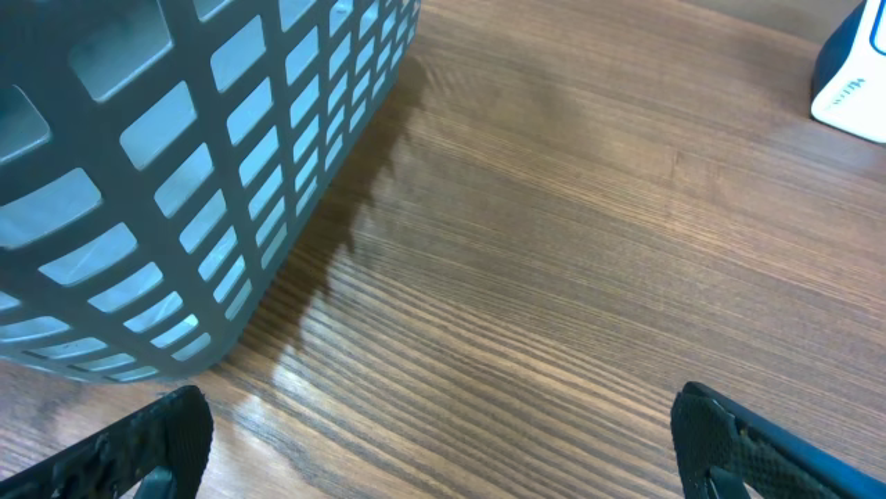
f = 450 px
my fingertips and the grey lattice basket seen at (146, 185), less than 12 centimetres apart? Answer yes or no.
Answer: yes
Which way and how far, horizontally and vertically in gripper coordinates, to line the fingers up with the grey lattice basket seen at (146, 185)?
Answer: 8.1 centimetres to the left, 3.4 centimetres up
